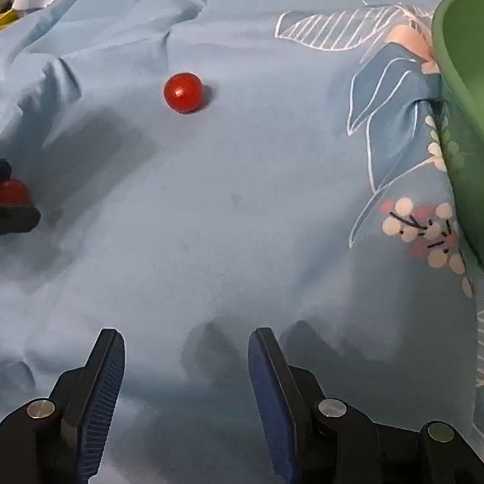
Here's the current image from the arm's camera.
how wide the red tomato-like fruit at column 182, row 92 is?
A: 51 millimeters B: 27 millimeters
B: 27 millimeters
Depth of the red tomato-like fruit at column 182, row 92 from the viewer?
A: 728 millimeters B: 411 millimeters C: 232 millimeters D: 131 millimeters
C: 232 millimeters
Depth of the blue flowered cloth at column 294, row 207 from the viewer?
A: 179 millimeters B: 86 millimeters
A: 179 millimeters
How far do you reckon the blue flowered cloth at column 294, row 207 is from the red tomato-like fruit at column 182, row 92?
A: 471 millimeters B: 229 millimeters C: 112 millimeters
C: 112 millimeters
